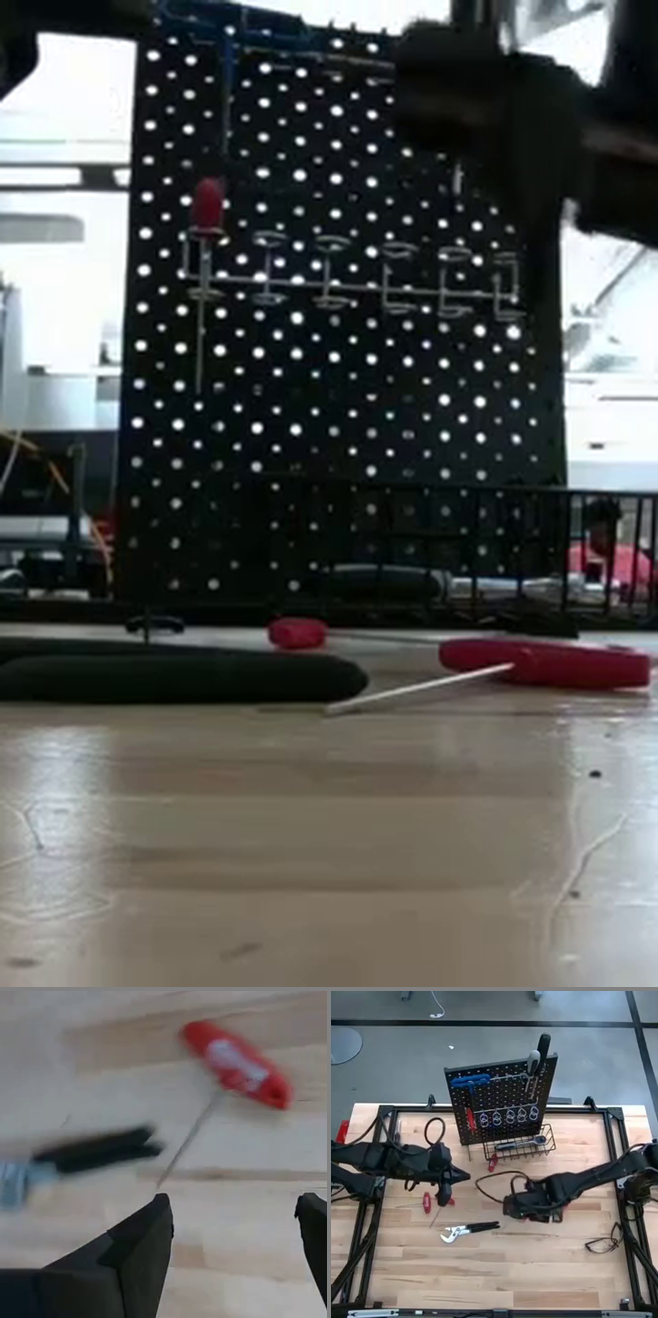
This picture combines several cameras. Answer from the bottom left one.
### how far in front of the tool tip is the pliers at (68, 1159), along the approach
approximately 12.4 centimeters

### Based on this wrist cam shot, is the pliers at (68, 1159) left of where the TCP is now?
yes

